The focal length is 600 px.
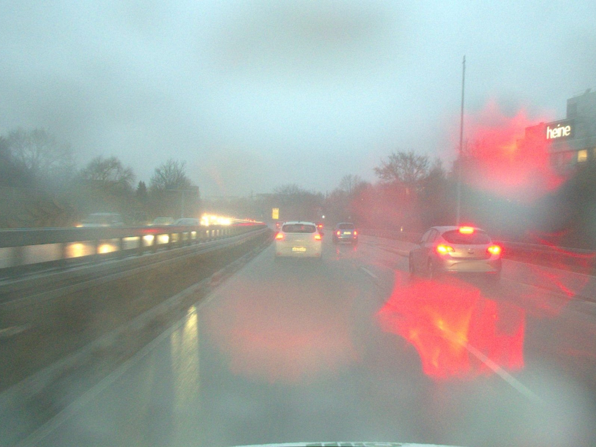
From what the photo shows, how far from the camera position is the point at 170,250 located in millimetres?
15560

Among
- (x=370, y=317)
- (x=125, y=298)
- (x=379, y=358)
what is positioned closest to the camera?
(x=379, y=358)

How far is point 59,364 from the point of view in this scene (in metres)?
6.18

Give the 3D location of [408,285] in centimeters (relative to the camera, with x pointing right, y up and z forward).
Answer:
(265, -142, 1428)

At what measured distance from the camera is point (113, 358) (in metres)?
6.69

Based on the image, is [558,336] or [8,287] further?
[558,336]

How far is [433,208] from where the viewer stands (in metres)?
14.2

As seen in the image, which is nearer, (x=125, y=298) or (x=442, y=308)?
(x=125, y=298)

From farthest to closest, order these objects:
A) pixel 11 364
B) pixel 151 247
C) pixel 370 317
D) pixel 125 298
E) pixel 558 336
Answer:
pixel 151 247, pixel 125 298, pixel 370 317, pixel 558 336, pixel 11 364

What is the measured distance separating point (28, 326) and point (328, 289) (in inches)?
534

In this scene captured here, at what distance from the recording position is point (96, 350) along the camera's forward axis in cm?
697

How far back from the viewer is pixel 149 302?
10.7 metres

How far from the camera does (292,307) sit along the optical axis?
20.4m

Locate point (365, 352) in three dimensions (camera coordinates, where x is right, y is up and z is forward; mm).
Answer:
(816, -1485, 7246)

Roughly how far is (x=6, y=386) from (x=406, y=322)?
19.4 ft

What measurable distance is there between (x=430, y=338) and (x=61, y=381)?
465cm

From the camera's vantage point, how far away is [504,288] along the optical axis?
45.8 ft

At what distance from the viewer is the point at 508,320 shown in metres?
13.8

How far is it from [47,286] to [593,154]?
25.4 m

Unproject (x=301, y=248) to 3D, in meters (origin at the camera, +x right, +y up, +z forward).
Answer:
(0.11, -0.81, 20.49)

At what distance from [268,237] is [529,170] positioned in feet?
66.0

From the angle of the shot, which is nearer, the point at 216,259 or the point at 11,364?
the point at 11,364

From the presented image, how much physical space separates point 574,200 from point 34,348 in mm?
25514
